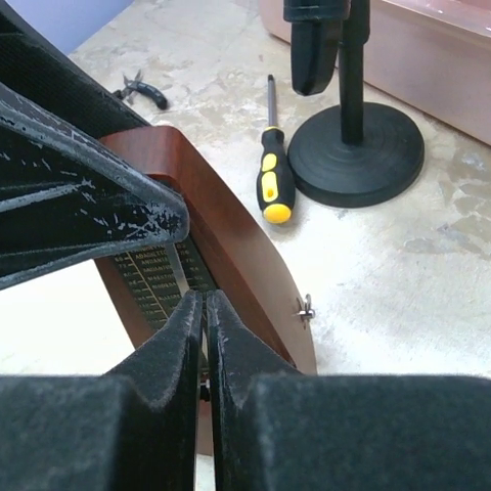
**If the brown wooden pyramid metronome at x=231, y=261 were moved to exactly where the yellow-and-black screwdriver at x=277, y=191 is, would it look bigger in the photo? Answer in JSON.**
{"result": "no"}

**Turned upside down, would this picture show the yellow-and-black screwdriver at x=277, y=191 on the gripper's left? Answer in JSON.**
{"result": "yes"}

**Flicking between left and right images of a stereo camera here, which would appear to jump less: the brown wooden pyramid metronome at x=231, y=261 or the yellow-and-black screwdriver at x=277, y=191? Answer in JSON.**
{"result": "the yellow-and-black screwdriver"}

